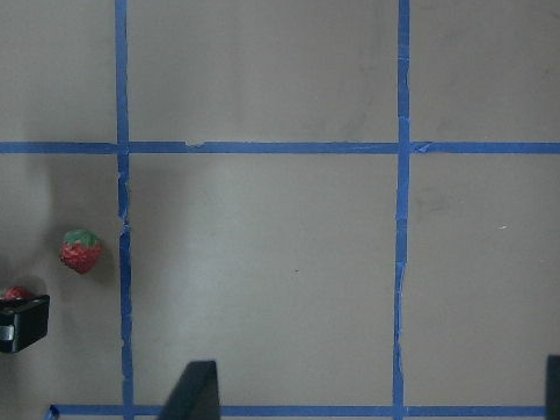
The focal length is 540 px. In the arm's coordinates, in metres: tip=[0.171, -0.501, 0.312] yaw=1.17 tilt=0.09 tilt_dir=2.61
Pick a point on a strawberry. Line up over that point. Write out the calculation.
Strawberry: pixel (79, 250)
Where the gripper would land: (352, 239)
Gap right in the image ~ -0.225 m
Gap up in the image ~ 0.001 m
Image right, in the arm's axes = (cos(yaw), sin(yaw)) = (cos(1.17), sin(1.17)) = (0.390, 0.921)
Image up, in the arm's axes = (-sin(yaw), cos(yaw)) = (-0.921, 0.390)
Move = gap right * image right + gap up * image up = -0.225 * (0.390, 0.921) + 0.001 * (-0.921, 0.390) = (-0.089, -0.207) m
New position = tip + move = (0.171, -0.501) + (-0.089, -0.207) = (0.082, -0.708) m
Distance to move = sqrt((-0.089)**2 + (-0.207)**2) = 0.225 m
Lined up before moving (within 0.02 m)? 0.225 >= 0.02, so no
